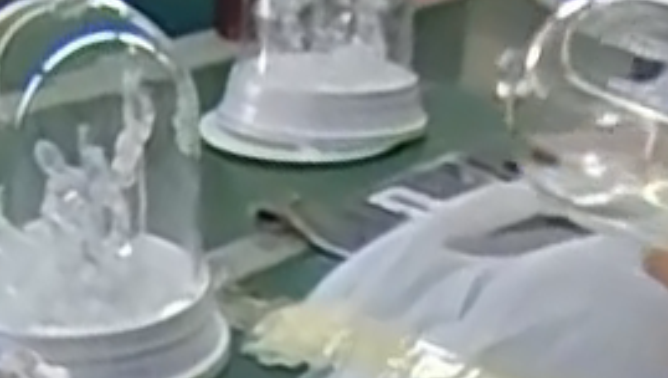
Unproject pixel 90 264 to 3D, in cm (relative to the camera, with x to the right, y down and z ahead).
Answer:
(-11.3, 3.5, 72.4)

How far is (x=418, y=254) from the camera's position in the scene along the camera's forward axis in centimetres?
83.4

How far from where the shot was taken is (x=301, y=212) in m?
0.94

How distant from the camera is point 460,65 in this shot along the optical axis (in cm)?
154.5

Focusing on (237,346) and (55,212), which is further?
(237,346)

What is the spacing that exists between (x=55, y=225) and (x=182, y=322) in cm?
7.8

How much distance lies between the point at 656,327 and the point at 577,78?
0.418 feet

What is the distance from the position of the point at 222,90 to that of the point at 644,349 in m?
0.49

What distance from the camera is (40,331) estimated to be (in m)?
0.72

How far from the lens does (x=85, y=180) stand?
716 mm

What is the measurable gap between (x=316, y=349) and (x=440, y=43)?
785mm

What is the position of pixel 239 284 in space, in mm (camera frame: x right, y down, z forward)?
(-52, 52, 858)

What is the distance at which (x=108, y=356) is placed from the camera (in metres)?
0.72

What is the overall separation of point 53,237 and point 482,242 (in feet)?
0.88

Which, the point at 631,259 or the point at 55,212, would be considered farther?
the point at 631,259

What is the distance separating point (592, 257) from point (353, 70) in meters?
0.34

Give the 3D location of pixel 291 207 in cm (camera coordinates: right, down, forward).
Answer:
(-2.5, 1.1, 94.1)

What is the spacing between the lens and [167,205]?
0.84 m

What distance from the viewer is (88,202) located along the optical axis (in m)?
0.72

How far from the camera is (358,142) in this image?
1092 millimetres
